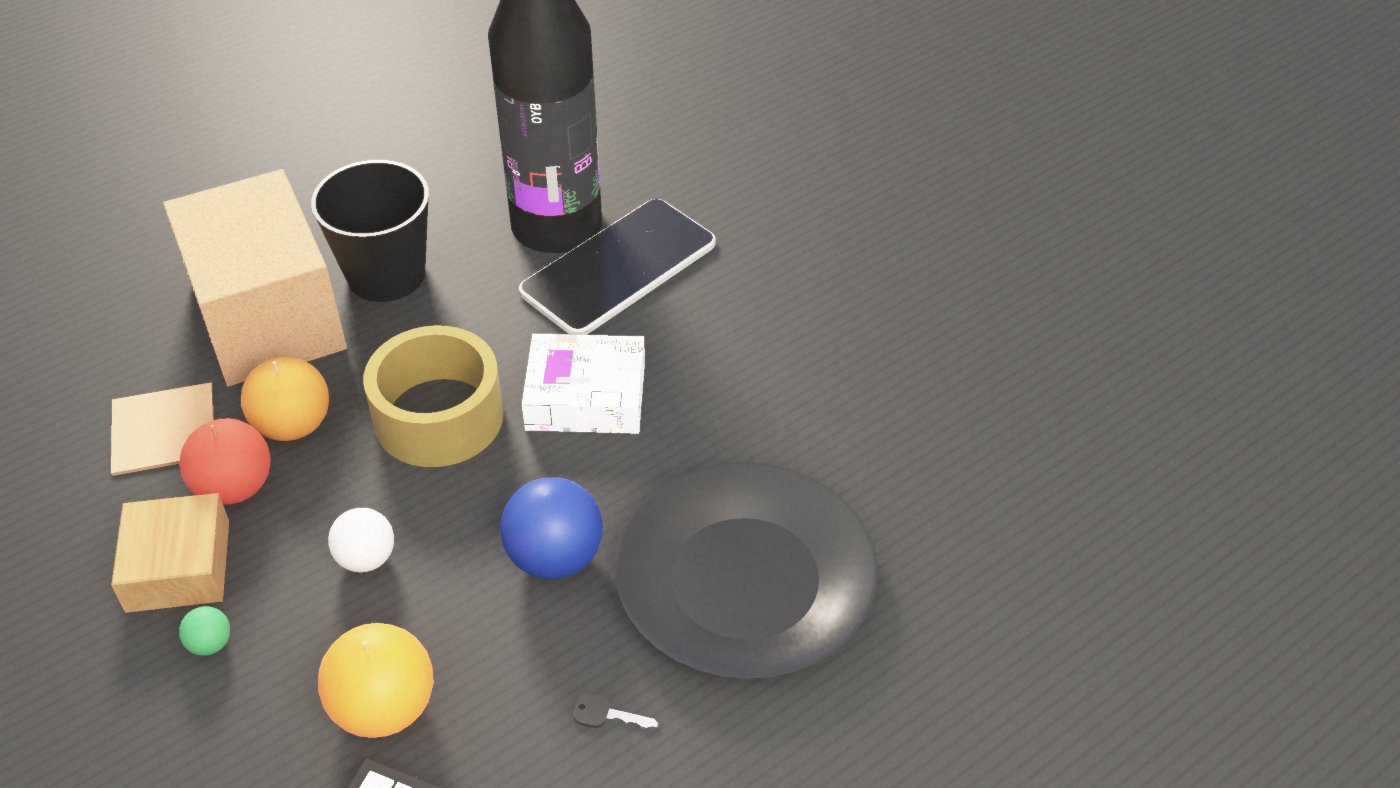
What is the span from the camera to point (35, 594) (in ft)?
3.262

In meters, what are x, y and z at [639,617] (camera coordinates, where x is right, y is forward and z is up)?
(-0.039, 0.963, -0.144)

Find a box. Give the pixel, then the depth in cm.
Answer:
[256,274], 107.3 cm

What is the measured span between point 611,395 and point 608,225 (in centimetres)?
21.8

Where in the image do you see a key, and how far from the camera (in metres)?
(603, 713), 0.932 metres

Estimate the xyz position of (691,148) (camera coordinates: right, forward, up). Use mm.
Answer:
(-7, 1308, 215)

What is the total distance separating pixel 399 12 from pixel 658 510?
66.8 centimetres

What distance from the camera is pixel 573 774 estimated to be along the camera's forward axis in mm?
909

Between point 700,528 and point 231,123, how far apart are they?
0.612 meters

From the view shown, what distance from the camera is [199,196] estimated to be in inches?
44.48

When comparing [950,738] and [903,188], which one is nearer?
[950,738]

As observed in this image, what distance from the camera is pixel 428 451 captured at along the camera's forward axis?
1055mm

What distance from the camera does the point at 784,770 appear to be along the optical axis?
0.911 meters

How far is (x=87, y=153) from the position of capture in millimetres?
1300

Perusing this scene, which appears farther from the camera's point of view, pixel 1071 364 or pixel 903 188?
pixel 903 188

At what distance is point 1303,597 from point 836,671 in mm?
320

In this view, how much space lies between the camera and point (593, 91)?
1.138 meters

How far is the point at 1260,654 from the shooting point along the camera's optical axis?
3.172 ft
